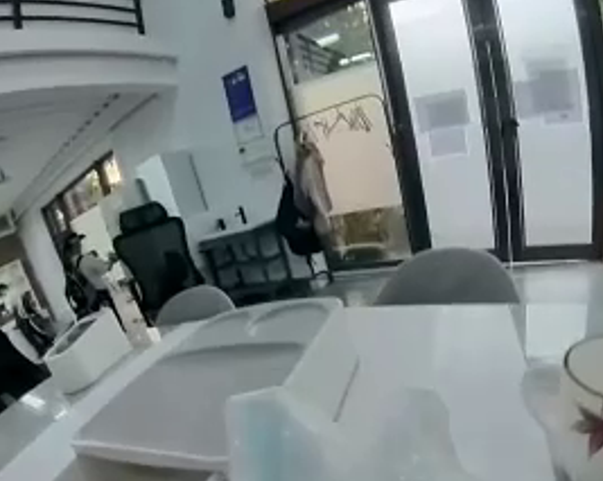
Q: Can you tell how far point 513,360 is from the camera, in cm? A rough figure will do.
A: 29
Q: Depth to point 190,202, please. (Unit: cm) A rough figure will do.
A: 349
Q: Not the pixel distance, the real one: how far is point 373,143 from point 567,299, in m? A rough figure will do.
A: 1.88
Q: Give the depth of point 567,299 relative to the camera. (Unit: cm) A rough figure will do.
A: 169
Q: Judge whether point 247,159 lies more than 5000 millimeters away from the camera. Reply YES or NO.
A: NO
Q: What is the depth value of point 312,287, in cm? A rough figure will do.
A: 317
